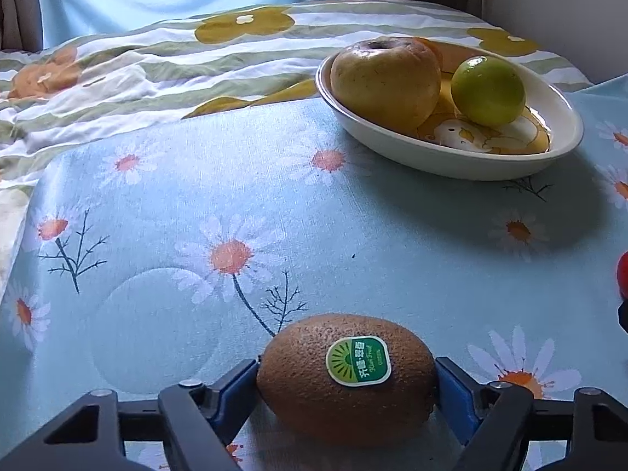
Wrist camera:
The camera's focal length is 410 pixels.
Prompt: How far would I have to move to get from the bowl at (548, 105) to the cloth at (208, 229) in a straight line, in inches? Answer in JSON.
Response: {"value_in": 10.9}

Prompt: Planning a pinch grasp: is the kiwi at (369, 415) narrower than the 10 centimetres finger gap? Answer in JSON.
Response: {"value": true}

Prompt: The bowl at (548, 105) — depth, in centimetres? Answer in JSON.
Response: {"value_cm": 28.7}

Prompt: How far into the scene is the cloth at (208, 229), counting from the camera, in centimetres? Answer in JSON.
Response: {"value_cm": 21.7}

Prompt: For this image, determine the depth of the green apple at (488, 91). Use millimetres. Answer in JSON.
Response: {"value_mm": 251}

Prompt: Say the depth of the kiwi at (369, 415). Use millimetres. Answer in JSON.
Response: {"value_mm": 122}

